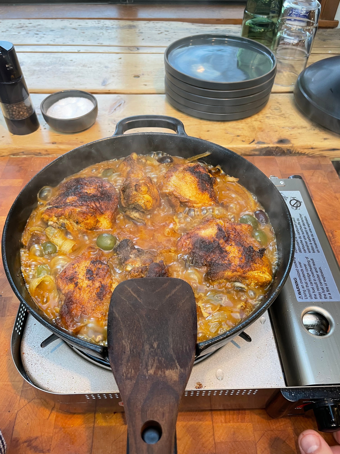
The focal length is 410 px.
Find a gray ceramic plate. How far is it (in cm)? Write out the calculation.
Location: (219, 61)
Edge pixels: (164, 58), (275, 65)
Apparent span = sqrt((275 - 164)^2 + (65 - 58)^2) = 111 px
Physical span ≈ 20.3 cm
Distance = focal length * physical span / apparent span = 410 * 20.3 / 111 = 75.0 cm
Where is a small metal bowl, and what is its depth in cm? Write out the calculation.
Location: (69, 121)
Edge pixels: (40, 109), (96, 115)
Apparent span = sqrt((96 - 40)^2 + (115 - 109)^2) = 56 px
Physical span ≈ 9.8 cm
Distance = focal length * physical span / apparent span = 410 * 9.8 / 56 = 71.8 cm
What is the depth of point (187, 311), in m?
0.394
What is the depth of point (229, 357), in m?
0.477
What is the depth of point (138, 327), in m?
0.384
